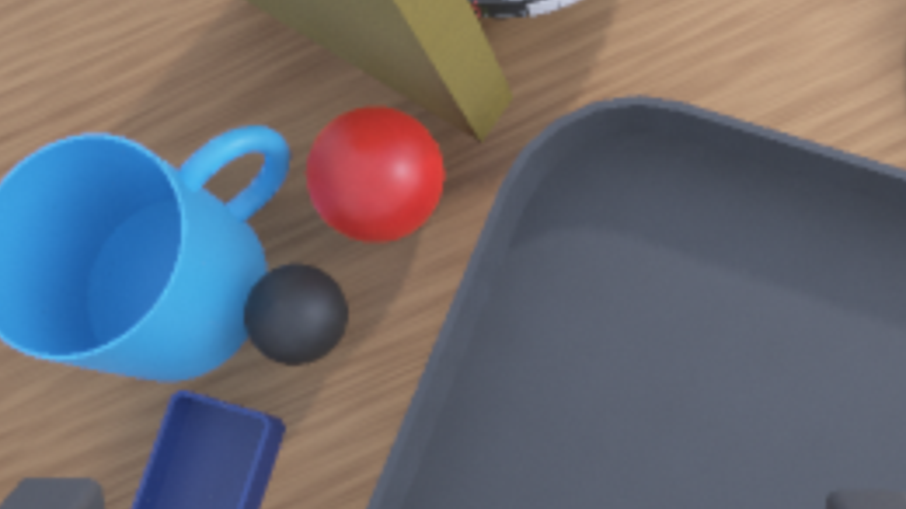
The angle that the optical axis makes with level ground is 70°.
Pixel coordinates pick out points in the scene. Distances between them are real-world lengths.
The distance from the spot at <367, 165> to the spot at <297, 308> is 6 cm.
